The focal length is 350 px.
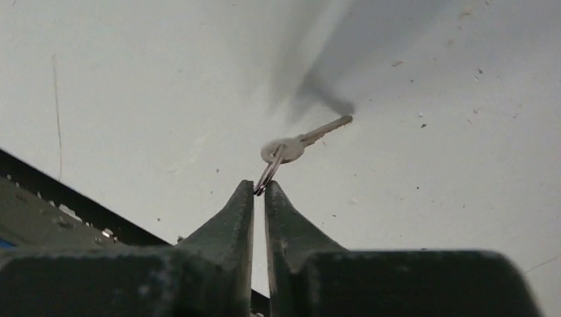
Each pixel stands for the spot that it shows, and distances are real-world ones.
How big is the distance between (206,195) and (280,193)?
77 mm

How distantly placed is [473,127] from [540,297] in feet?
0.391

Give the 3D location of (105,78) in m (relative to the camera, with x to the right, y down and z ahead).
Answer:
(-0.081, -0.037, 0.156)

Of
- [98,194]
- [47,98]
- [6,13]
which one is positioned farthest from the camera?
[98,194]

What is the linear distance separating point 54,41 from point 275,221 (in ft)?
0.432

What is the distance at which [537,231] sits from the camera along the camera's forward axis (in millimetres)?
179

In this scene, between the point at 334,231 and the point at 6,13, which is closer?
the point at 6,13

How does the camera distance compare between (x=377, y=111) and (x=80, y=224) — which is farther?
(x=80, y=224)

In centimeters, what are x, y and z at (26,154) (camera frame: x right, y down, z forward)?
(-14.1, -0.2, 18.5)

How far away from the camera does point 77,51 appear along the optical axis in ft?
0.492

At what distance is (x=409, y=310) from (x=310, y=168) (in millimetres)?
140

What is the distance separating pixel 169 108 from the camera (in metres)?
0.162

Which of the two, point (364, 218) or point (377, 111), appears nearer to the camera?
point (377, 111)

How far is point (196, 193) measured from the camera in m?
0.188

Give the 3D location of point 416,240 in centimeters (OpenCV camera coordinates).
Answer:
(7.1, 4.3, 19.1)

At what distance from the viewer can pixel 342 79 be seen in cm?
14.7

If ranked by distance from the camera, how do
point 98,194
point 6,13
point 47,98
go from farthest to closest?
point 98,194
point 47,98
point 6,13

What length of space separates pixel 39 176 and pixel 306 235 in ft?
0.590

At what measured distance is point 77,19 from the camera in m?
0.142

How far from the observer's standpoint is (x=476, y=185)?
0.168 meters

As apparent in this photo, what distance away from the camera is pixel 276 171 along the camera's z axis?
17.4 centimetres

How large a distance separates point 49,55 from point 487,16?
0.599ft

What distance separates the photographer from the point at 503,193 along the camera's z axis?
0.169m
